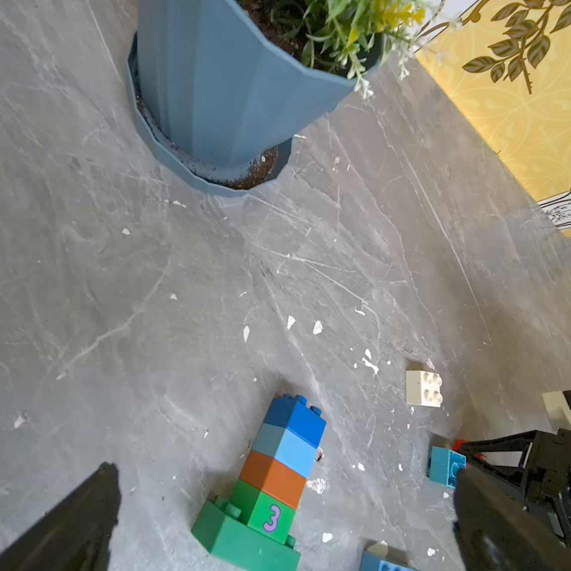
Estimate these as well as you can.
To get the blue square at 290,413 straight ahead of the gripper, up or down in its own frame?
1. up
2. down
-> 2.
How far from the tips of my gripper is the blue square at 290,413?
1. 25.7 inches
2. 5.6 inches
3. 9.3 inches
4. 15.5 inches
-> 2.
